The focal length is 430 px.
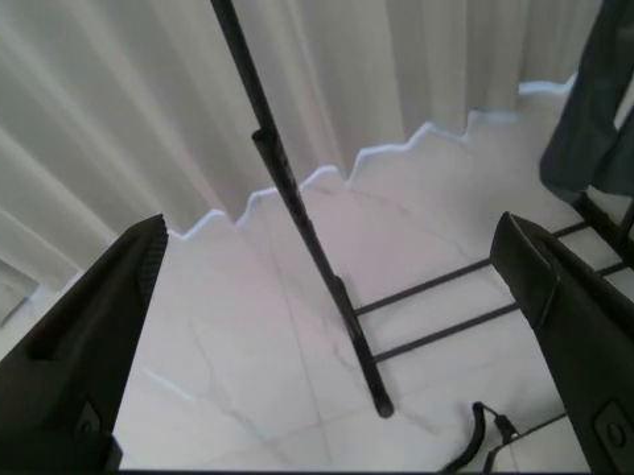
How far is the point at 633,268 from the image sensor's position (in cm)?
108.5

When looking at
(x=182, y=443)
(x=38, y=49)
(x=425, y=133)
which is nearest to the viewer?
(x=38, y=49)

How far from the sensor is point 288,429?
3.456 ft

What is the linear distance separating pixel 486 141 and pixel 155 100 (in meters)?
1.039

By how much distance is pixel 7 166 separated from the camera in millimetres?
1110

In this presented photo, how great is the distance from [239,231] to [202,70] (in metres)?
0.544

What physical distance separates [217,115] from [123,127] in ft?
0.884

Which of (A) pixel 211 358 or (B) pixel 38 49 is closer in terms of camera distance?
(B) pixel 38 49

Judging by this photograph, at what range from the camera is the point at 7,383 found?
11.9 centimetres

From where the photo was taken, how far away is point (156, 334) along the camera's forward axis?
1.301 m

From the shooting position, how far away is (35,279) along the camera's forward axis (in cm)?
142.0

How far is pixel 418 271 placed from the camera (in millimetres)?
1229

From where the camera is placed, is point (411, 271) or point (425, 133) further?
point (425, 133)

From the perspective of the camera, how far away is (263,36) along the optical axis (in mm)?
1092

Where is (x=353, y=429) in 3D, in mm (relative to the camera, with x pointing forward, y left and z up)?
(1021, -86, -460)

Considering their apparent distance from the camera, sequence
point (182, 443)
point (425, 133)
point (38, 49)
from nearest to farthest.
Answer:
point (38, 49) < point (182, 443) < point (425, 133)

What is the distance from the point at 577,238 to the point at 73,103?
1363 mm

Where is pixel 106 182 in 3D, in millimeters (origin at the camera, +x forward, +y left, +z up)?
(1276, 645, 167)

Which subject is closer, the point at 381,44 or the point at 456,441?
the point at 456,441

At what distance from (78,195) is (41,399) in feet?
4.242

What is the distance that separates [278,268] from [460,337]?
0.565 meters

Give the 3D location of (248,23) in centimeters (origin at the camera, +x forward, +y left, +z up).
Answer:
(105.0, 16.9, 53.1)

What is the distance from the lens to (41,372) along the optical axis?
0.123 meters
